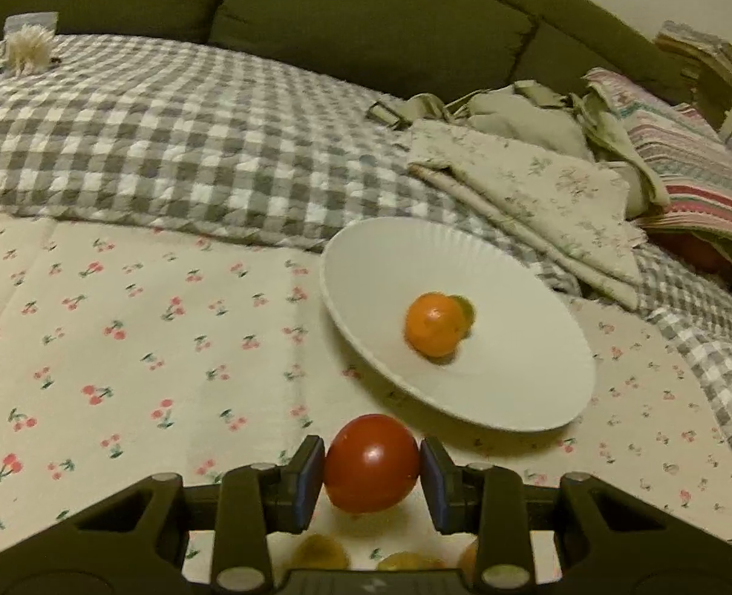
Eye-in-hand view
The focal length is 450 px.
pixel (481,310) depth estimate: 36.4 centimeters
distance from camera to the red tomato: 14.1 centimeters
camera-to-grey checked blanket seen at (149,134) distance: 32.4 centimeters
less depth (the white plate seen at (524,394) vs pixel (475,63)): the white plate seen at (524,394)
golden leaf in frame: no
